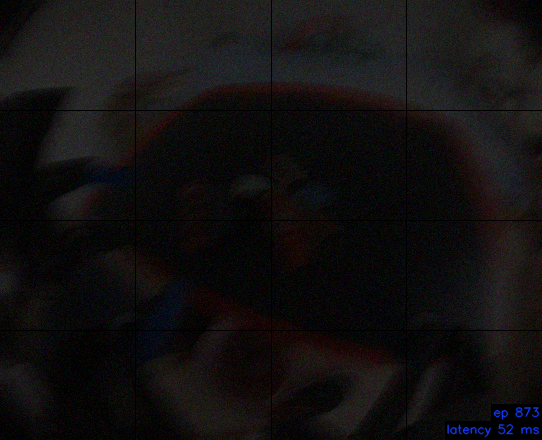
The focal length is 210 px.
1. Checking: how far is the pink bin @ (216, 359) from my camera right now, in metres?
0.421 metres.
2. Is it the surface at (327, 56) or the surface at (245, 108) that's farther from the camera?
The surface at (327, 56).
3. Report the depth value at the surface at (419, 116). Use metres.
0.347 metres.
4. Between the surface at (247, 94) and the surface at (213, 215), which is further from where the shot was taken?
The surface at (247, 94).
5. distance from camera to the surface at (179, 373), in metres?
0.489 metres.
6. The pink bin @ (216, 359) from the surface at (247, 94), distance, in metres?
0.669 metres.
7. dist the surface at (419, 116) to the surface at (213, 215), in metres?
0.485 metres.
